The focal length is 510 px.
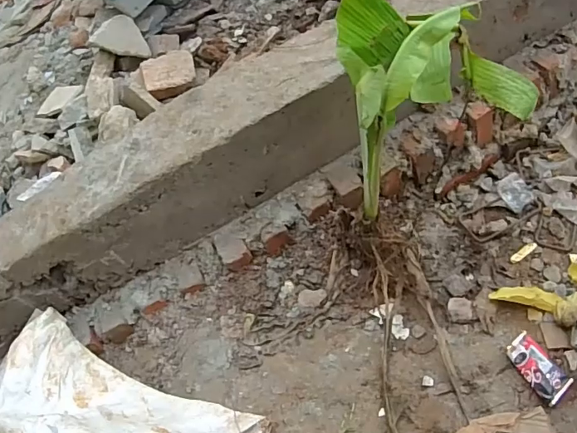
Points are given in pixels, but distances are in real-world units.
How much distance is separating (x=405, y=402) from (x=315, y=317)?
0.650ft

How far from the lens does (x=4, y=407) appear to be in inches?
24.75

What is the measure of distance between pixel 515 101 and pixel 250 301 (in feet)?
1.648

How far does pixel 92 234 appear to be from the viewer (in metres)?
0.738

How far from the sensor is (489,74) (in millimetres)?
558

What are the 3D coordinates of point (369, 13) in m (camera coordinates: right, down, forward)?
(0.103, -0.250, 0.591)

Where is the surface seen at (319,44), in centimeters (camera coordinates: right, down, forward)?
(5.4, -28.3, 81.2)

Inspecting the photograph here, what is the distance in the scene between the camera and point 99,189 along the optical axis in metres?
0.745

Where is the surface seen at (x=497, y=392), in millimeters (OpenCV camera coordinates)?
(299, 242, 647)

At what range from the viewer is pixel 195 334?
31.35 inches

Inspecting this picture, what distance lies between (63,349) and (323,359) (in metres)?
0.412

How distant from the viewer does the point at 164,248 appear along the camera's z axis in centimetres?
82.2

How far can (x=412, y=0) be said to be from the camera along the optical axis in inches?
32.42

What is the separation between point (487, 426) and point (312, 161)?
49.0cm

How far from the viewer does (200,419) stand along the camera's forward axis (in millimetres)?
667

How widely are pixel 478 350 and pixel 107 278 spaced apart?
599mm

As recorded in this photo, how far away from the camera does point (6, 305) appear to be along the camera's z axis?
2.472 ft
